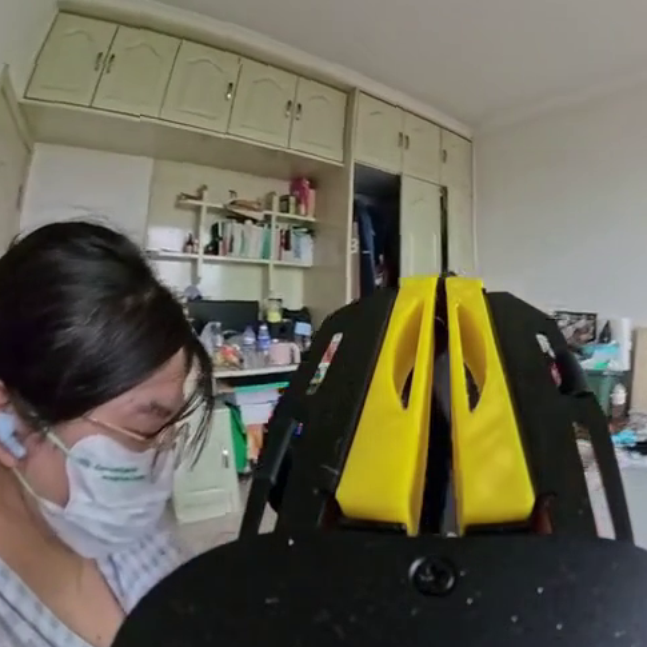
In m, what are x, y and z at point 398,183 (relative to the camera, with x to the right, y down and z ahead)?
(0.540, -1.069, 2.697)

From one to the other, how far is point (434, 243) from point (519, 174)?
3.167ft

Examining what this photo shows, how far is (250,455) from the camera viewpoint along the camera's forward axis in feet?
8.120

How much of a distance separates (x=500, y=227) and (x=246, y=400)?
243.2 centimetres

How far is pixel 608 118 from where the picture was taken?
6.280 ft

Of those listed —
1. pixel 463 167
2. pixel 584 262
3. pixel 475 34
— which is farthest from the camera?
pixel 463 167

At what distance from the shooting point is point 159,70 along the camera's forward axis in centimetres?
187.7

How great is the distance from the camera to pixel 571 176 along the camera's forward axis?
224.3cm

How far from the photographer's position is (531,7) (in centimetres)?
140.7

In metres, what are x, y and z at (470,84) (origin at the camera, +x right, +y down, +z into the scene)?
(1.032, -1.834, 2.337)

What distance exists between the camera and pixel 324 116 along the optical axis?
7.918ft

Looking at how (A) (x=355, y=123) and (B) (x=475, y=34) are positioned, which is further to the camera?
(A) (x=355, y=123)

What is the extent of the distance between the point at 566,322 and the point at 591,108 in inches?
67.39

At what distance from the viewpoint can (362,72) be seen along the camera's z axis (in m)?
2.384

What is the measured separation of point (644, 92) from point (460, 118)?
5.243 feet

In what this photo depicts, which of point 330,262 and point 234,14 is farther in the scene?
point 330,262

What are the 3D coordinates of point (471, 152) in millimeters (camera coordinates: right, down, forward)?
(1298, -1569, 2999)

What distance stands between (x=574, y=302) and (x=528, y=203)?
907 millimetres

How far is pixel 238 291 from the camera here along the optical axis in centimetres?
277.1

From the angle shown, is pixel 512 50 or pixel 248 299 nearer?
pixel 512 50

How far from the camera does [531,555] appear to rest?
44mm

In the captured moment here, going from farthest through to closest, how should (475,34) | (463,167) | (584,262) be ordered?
(463,167) > (584,262) > (475,34)

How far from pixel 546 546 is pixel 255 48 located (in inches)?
106.25
